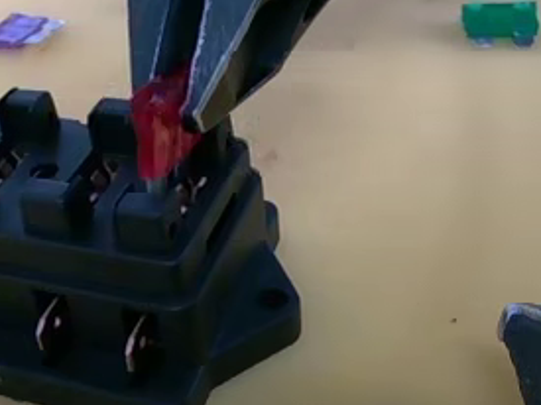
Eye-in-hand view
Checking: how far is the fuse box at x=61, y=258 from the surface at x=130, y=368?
20 millimeters
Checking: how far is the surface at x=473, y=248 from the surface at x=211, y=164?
56 millimeters
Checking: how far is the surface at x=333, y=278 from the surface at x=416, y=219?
24 millimeters
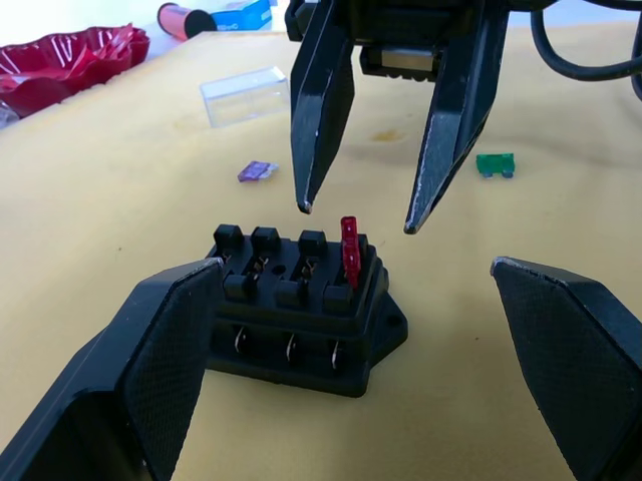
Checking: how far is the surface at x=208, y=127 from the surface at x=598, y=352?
297 millimeters
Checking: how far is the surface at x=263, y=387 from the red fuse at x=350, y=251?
57 millimeters
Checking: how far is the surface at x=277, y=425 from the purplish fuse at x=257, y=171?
155 millimeters
